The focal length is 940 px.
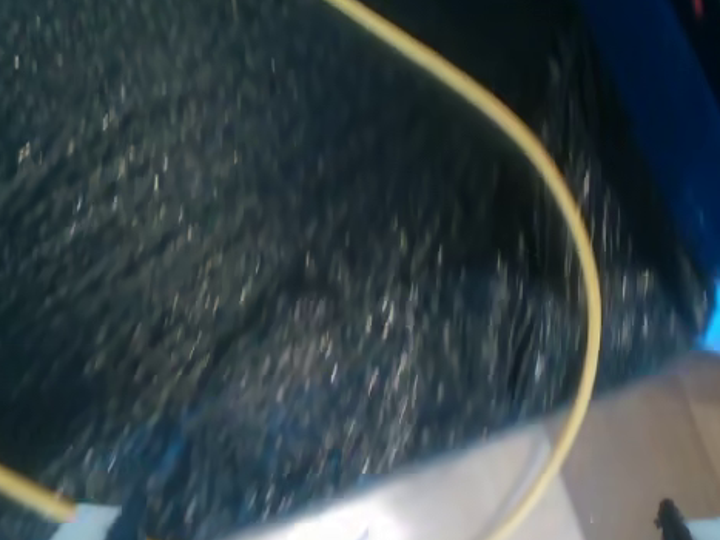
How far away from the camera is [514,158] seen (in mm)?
493

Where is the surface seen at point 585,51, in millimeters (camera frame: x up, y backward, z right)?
(119, -514, 123)

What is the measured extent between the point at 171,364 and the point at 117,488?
60 millimetres

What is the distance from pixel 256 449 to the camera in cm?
43.9

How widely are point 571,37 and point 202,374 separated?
268mm

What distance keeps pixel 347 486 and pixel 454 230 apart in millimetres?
139

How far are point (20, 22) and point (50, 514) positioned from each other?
0.800 feet

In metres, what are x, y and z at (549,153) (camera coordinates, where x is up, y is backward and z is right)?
(0.062, -0.495, 0.100)

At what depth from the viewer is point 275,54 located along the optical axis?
0.497 meters

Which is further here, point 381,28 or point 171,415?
point 381,28

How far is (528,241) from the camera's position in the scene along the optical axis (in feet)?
1.575

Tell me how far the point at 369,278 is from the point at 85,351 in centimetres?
13.8

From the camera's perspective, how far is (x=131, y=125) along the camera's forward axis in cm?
47.9

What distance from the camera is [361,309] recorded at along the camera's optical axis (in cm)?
46.3

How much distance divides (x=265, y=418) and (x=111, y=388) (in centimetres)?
7.2

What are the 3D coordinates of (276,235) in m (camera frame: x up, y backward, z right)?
(0.017, -0.470, -0.041)

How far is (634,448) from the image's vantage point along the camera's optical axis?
493 mm

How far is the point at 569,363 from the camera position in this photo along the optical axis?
18.26 inches

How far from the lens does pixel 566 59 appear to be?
0.511 meters
